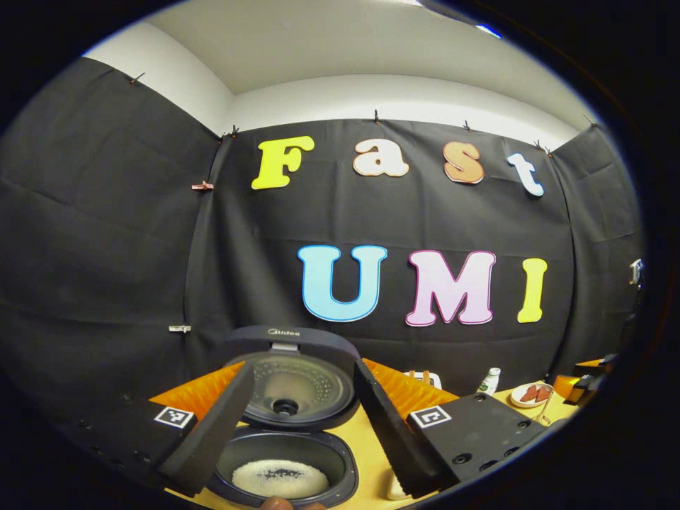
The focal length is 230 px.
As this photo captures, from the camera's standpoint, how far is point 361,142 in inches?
37.99

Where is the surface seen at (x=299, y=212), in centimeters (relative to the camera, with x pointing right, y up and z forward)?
(-15.9, 19.8, 89.3)

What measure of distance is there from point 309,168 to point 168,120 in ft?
2.511

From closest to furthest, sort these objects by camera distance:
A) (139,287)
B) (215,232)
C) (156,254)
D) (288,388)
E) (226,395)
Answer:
1. (226,395)
2. (288,388)
3. (139,287)
4. (156,254)
5. (215,232)

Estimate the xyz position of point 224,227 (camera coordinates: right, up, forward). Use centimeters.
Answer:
(-50.6, 14.0, 89.7)

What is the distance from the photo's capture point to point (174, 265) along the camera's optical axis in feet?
2.481

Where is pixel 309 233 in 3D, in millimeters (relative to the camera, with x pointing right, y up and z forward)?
(-118, 96, 869)

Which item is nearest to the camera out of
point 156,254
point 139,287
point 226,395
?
point 226,395

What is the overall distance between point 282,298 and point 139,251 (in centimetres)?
60.0

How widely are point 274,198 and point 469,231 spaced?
821 mm

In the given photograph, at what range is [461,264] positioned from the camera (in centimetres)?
75.8

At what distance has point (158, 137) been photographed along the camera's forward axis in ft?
2.015

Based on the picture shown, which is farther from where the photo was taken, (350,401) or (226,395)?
(350,401)

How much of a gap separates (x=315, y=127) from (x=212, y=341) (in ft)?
4.155

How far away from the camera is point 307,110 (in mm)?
1081

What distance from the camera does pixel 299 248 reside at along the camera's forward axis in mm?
856

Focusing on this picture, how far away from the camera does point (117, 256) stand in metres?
0.491

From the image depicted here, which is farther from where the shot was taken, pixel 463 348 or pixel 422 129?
pixel 422 129

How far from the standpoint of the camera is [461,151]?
2.820 ft

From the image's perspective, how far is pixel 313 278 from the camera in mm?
830

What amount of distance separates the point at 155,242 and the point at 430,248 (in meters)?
1.057

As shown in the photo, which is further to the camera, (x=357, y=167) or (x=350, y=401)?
(x=357, y=167)

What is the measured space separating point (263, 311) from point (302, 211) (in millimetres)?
477
